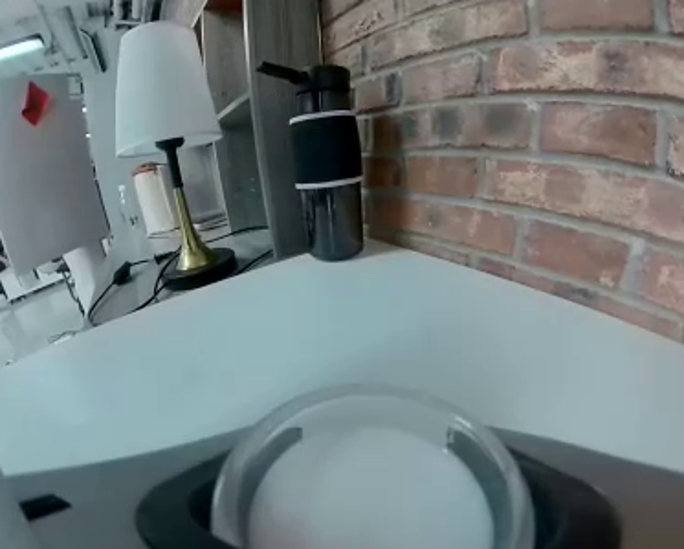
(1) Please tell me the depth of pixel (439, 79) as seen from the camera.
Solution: Roughly 0.284 m.
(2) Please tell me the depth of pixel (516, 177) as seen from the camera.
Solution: Roughly 0.252 m.
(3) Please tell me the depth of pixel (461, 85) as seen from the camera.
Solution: Roughly 0.266 m.
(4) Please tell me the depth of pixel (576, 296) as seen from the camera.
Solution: Roughly 0.229 m.
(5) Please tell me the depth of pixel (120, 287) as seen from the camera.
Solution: Roughly 0.440 m.
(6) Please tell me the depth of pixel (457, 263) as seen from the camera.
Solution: Roughly 0.345 m.
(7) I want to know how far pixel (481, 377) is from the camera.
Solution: That's 0.169 m.
